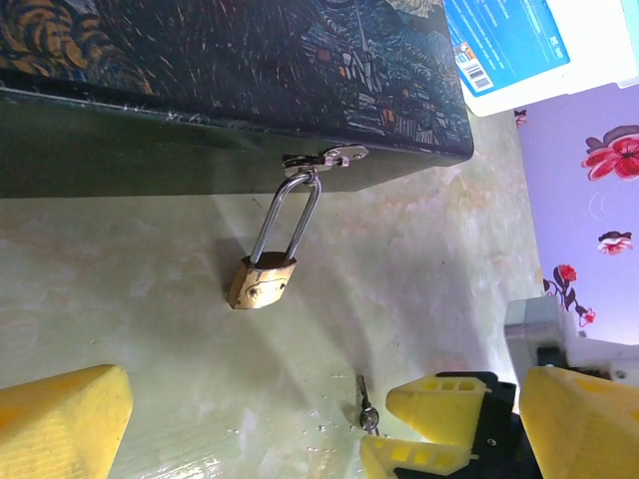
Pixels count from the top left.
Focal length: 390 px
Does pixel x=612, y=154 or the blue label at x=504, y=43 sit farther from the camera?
The more distant is pixel x=612, y=154.
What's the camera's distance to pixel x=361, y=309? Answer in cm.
It's 27 centimeters away.
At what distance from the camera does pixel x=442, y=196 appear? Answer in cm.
The camera is 40 centimeters from pixel x=442, y=196.
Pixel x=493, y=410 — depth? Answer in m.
Depth: 0.22 meters.
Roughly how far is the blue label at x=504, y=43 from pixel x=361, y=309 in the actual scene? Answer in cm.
Straight line: 32 centimeters.
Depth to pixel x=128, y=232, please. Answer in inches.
The camera is 6 inches from pixel x=128, y=232.
